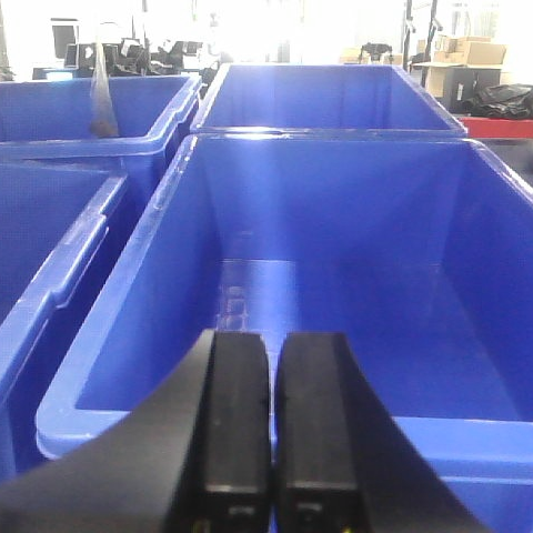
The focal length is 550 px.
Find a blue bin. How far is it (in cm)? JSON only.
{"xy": [274, 99], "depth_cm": 108.4}
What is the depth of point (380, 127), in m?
1.080
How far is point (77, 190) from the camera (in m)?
0.566
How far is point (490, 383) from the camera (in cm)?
51.3
